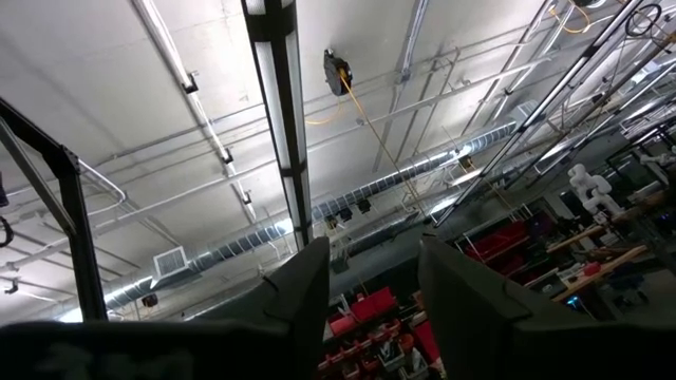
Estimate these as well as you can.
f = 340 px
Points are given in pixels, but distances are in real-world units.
est. distance the spot at pixel (395, 155) to the spot at pixel (216, 236) = 2.4 m
the spot at pixel (55, 106) distance from viewpoint = 2.0 m
camera range to the spot at pixel (395, 155) = 4.2 m
